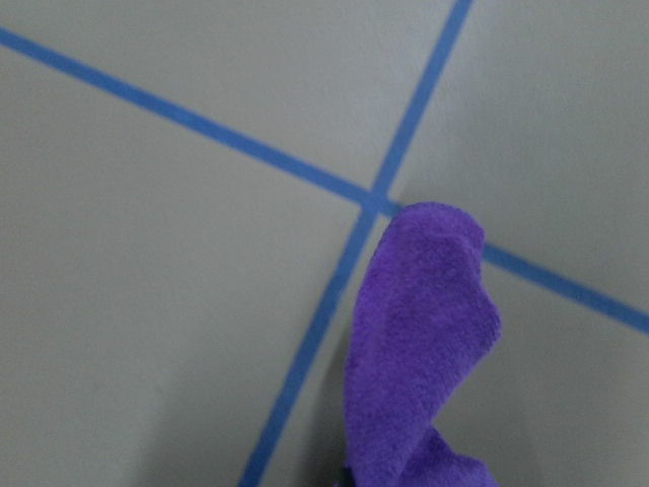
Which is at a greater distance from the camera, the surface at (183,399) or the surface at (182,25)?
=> the surface at (182,25)
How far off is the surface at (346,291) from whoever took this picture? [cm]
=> about 25.1 cm
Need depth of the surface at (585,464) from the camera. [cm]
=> about 23.3 cm
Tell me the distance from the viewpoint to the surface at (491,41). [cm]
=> about 27.4 cm
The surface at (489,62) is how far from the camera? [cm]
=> about 27.1 cm
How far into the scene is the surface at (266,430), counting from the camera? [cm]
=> about 23.9 cm
